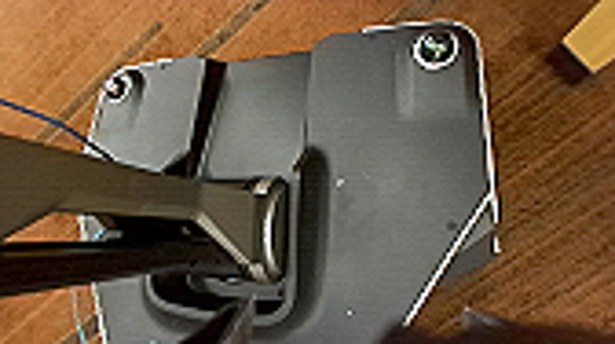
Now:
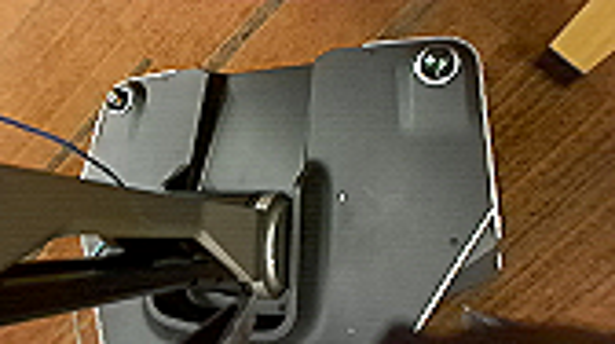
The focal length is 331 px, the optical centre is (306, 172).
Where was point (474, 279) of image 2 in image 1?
[455, 267]
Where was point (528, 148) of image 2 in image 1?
[528, 144]
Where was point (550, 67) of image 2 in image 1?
[560, 64]
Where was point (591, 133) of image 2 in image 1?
[592, 135]
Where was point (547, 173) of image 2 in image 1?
[542, 171]
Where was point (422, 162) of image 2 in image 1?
[419, 147]
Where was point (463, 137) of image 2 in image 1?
[462, 125]
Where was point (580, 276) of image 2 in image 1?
[560, 275]
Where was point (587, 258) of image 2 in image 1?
[569, 258]
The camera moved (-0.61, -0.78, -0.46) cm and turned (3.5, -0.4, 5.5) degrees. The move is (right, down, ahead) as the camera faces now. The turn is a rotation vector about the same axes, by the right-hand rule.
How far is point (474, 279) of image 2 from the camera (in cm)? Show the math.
In image 1: (455, 267)
Lens distortion: small
Corrected for the turn = (455, 267) rotated by (-3.5, 0.4, -5.5) degrees = (470, 274)
Shift in y = 274 − 279 = -5 px, too small to triangulate
Depth by eye ≈ 38.9 cm
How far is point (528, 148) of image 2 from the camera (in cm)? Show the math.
In image 1: (528, 144)
Lens distortion: small
Corrected for the turn = (528, 144) rotated by (-3.5, 0.4, -5.5) degrees = (527, 143)
Shift in y = 143 − 148 = -5 px, too small to triangulate
Depth by eye ≈ 62.2 cm
